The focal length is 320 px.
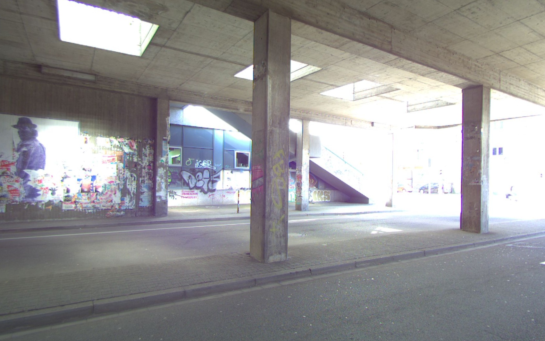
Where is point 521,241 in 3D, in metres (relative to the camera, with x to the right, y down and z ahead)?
(6.14, 1.69, 7.91)

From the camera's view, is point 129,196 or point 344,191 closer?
point 129,196

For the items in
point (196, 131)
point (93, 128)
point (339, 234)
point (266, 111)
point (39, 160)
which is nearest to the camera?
point (266, 111)

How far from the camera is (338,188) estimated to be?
22009 millimetres

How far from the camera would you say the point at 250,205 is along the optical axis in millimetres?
5476

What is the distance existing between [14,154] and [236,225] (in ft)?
24.4

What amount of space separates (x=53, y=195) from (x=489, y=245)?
1286cm

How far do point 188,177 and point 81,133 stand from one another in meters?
6.26

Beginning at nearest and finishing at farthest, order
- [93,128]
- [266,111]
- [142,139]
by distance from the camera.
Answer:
[266,111]
[93,128]
[142,139]

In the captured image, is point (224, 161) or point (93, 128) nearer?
point (93, 128)

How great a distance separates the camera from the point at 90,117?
1109 centimetres

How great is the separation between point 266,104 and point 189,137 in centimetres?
1208

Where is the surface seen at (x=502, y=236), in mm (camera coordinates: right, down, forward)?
(6108, 1686, 8504)

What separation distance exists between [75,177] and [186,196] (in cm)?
617

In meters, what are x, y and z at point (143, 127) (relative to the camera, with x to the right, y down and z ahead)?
(-4.97, -1.58, 12.05)

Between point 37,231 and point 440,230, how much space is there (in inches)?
438

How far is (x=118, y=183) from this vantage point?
11.6 metres

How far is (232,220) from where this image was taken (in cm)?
1162

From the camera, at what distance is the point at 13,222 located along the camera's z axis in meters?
9.35

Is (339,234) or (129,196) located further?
(129,196)

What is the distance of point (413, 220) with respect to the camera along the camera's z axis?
11.8 meters

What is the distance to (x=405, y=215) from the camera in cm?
1371

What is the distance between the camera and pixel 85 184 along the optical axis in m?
11.0
